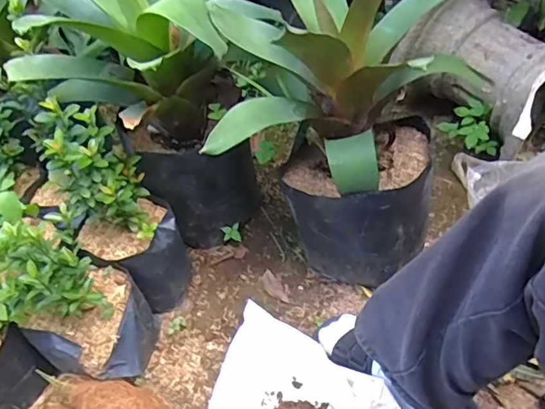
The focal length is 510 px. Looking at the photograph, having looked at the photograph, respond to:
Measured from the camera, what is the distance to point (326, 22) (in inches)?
24.67

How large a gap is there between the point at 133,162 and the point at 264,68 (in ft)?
0.821

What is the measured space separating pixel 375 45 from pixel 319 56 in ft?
0.421

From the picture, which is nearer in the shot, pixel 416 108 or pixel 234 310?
pixel 234 310

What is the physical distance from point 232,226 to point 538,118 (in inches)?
25.24

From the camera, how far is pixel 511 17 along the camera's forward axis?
1.047 meters

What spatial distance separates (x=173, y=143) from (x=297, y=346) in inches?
15.66

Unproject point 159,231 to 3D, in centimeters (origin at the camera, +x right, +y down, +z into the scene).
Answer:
(-18.0, 4.3, 81.7)

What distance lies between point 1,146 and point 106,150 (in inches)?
10.14

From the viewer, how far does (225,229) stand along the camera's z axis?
3.016ft

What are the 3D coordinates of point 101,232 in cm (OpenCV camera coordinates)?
(-27.7, 4.5, 82.7)

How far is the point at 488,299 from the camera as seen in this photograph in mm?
399

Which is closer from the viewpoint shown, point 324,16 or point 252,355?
point 324,16

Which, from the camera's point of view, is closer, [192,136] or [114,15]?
[114,15]

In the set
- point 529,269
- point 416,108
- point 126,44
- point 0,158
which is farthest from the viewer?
point 416,108

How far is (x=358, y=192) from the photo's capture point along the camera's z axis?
675mm

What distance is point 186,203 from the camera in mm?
871

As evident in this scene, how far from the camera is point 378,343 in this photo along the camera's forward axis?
58.6 cm

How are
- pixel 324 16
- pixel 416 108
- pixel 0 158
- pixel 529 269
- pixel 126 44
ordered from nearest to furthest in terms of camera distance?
pixel 529 269, pixel 324 16, pixel 126 44, pixel 0 158, pixel 416 108

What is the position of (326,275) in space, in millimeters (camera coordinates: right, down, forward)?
(93, 122, 866)

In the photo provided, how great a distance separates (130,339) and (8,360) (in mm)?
175

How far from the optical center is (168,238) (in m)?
0.821

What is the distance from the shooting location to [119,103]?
816 mm
